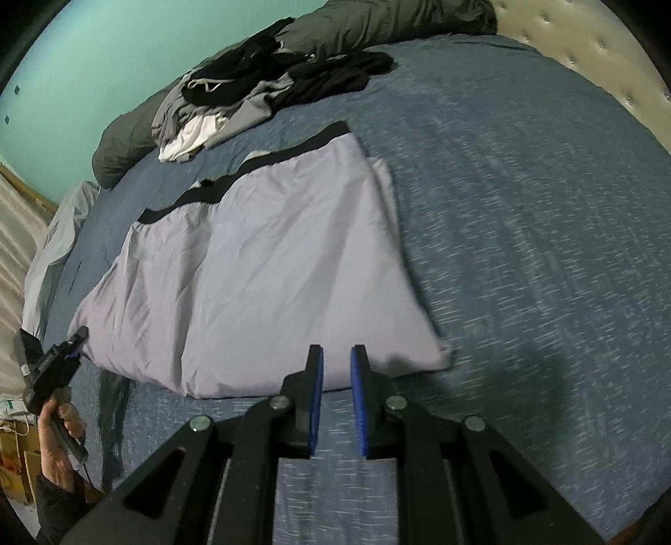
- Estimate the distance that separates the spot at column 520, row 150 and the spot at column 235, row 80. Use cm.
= 60
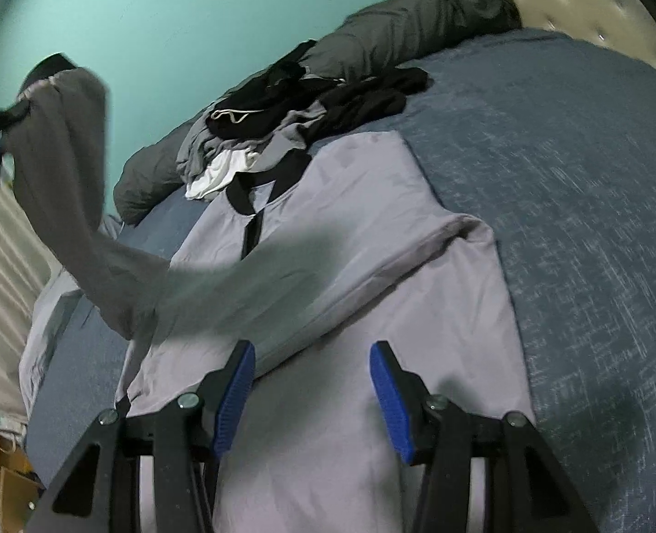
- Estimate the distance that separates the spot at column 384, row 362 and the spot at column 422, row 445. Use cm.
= 4
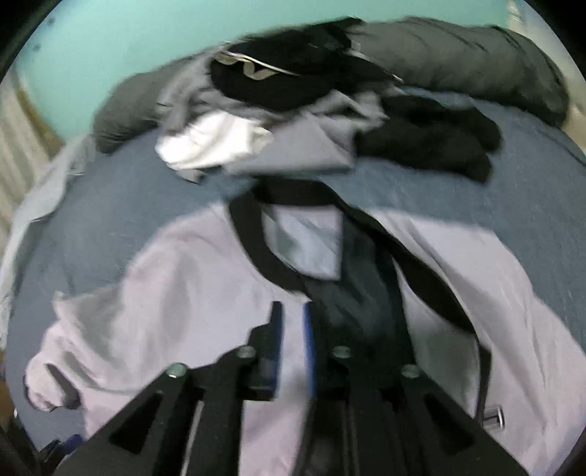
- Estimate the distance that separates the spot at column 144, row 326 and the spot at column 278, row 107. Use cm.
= 33
